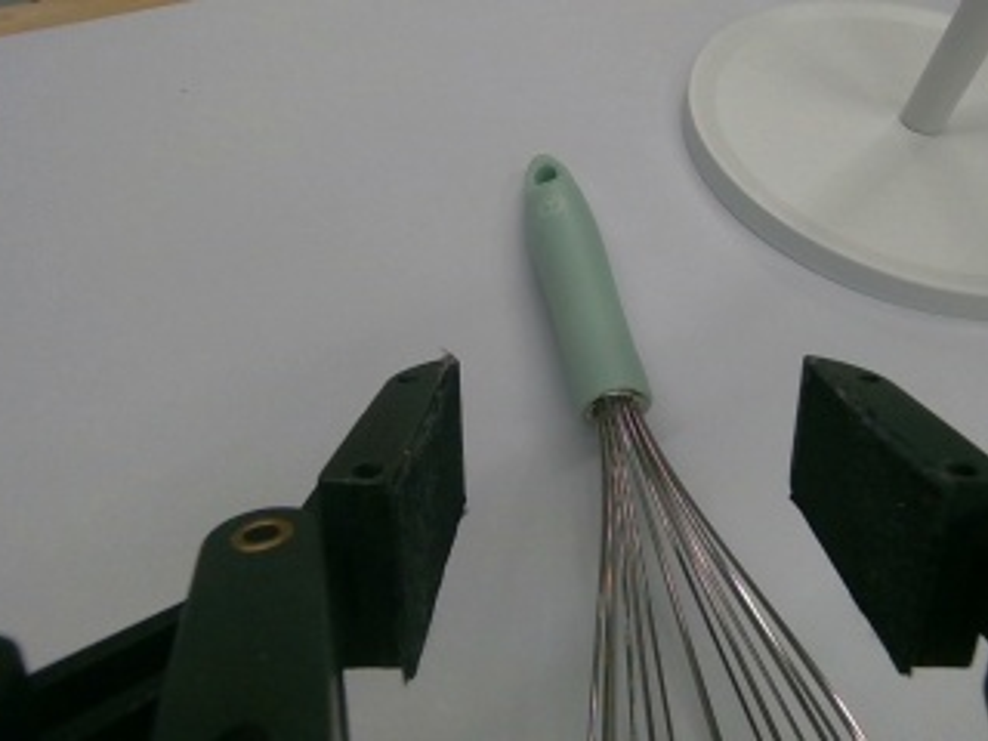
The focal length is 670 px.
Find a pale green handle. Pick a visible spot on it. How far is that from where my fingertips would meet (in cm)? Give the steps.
Where the fingertips would meet: at (619, 382), depth ~ 11.2 cm
Pale green handle: at (566, 245), depth ~ 22.2 cm
Forward = object depth - fingertip depth = 22.2 - 11.2 = 11.0 cm
Right of the fingertips ~ -0.7 cm
Down from the fingertips ~ -4.3 cm
Straight-line distance = sqrt(forward**2 + right**2 + down**2) = sqrt(11.0**2 + (-0.7)**2 + (-4.3)**2) = 11.8 cm
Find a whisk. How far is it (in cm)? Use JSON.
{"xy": [705, 671], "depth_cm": 16.9}
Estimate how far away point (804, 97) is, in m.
0.304
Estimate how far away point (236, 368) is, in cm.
21.5
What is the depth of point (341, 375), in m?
0.216
